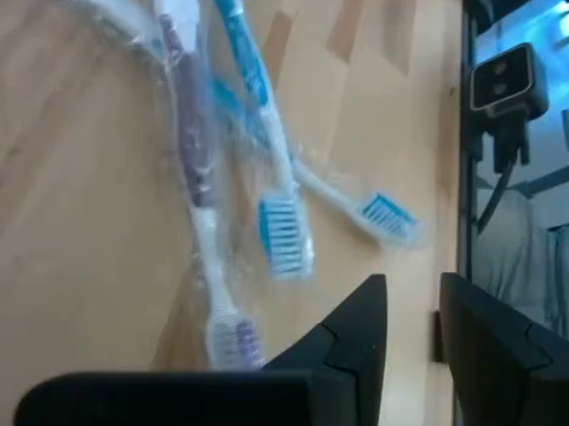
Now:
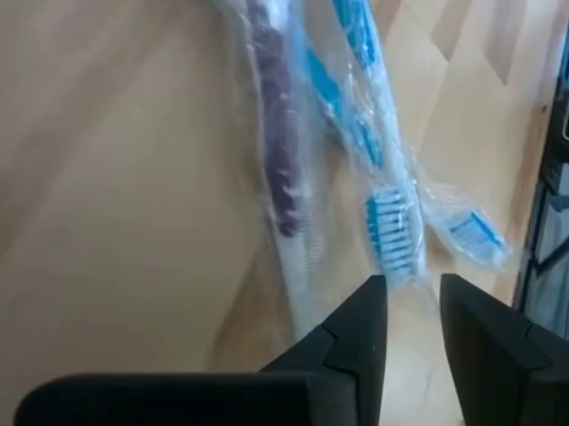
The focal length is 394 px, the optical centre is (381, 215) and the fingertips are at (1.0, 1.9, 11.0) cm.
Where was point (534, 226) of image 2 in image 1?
[466, 189]
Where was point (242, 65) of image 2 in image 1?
[162, 92]
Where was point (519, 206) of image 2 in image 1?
[446, 173]
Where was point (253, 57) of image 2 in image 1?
[171, 84]
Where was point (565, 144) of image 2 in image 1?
[475, 115]
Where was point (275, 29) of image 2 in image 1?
[188, 54]
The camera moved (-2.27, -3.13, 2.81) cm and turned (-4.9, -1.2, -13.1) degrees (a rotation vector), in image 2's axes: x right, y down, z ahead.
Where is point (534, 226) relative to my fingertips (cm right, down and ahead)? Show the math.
In image 1: (466, 189)
Lens distortion: small
With the camera's turn undone = (466, 189) rotated by (4.9, 1.2, 13.1) degrees = (483, 176)
Disparity in x = 483 - 534 = -51 px
Pixels from centre = 483 - 381 = 102 px
Depth = (focal length * move right - pixels from centre * move ahead) / disparity = (394 * (-2.27) - 102 * 2.81) / (-51) = (-894.38 - 286.62) / (-51) = -1181 / (-51) = 23.2 cm
Right of the camera = (x - centre x) * depth / focal length = (534 - 381) * 23.2 / 394 = 9.0 cm
Down from the camera = (y - centre y) * depth / focal length = (226 - 215) * 23.2 / 394 = 0.6 cm
Offset = (right, down, depth) - fingertips = (9.0, 0.6, 23.2) - (1.0, 1.9, 11.0) = (8.0, -1.3, 12.2) cm
Would the fingertips close on that exact spot? no
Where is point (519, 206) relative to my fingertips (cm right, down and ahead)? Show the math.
In image 1: (446, 173)
Lens distortion: small
With the camera's turn undone = (446, 173) rotated by (4.9, 1.2, 13.1) degrees = (467, 156)
Disparity in x = 467 - 519 = -52 px
Pixels from centre = 467 - 381 = 86 px
Depth = (focal length * move right - pixels from centre * move ahead) / disparity = (394 * (-2.27) - 86 * 2.81) / (-52) = (-894.38 - 241.66) / (-52) = -1136.04 / (-52) = 21.8 cm
Right of the camera = (x - centre x) * depth / focal length = (519 - 381) * 21.8 / 394 = 7.6 cm
Down from the camera = (y - centre y) * depth / focal length = (206 - 215) * 21.8 / 394 = -0.5 cm
Offset = (right, down, depth) - fingertips = (7.6, -0.5, 21.8) - (1.0, 1.9, 11.0) = (6.6, -2.4, 10.8) cm
Would the fingertips close on that exact spot? no
